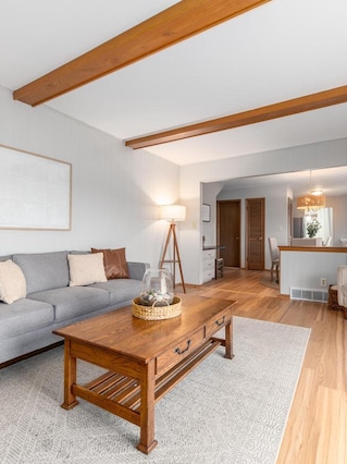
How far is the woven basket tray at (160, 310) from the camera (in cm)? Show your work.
Endpoints: (131, 309), (181, 308)
Real size ≈ 32.5 cm
Apparent size = sqrt((181 - 131)^2 + (309 - 308)^2) = 50 px
Focal length ≈ 280 px
Depth = focal length * real size / apparent size = 280 * 32.5 / 50 = 182.0 cm
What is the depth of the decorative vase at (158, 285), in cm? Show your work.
Endpoints: (156, 268), (156, 306)
Real size ≈ 26.2 cm
Apparent size = 306 - 268 = 38 px
Depth = focal length * real size / apparent size = 280 * 26.2 / 38 = 193.1 cm
